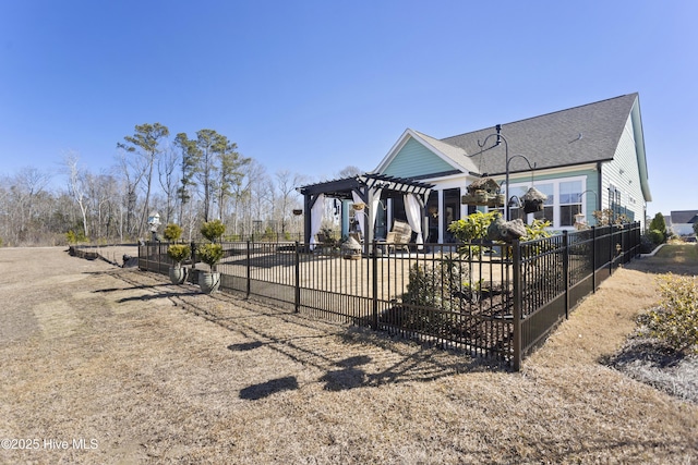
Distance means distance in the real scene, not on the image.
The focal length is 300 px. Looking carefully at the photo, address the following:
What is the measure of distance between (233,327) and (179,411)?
7.36 ft

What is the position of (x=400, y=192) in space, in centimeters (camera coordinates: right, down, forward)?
(219, -171, 1252)

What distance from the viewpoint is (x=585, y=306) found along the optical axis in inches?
203

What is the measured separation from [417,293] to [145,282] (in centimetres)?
874

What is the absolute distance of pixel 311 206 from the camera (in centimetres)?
1306

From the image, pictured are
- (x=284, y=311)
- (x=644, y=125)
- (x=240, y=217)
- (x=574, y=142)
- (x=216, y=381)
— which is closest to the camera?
(x=216, y=381)

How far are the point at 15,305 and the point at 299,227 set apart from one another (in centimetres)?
3354

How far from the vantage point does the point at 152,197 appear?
39688 millimetres

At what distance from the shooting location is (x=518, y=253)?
3.15m

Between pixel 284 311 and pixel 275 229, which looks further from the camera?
pixel 275 229

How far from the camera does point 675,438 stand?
6.45 feet

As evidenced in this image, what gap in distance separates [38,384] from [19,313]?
4581 mm

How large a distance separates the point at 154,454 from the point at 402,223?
1176 centimetres

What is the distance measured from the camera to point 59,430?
2.32m

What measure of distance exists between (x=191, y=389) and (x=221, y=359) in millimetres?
660

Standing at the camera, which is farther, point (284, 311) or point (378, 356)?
point (284, 311)

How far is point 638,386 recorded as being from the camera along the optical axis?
8.63 feet

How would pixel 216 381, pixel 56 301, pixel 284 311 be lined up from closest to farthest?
pixel 216 381 < pixel 284 311 < pixel 56 301

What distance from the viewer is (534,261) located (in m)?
3.63

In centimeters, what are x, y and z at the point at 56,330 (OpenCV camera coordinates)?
(-483, 162, 488)

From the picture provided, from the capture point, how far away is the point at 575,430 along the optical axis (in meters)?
2.09

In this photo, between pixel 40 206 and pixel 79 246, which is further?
pixel 40 206

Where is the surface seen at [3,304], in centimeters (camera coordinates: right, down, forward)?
(-795, 166, 681)
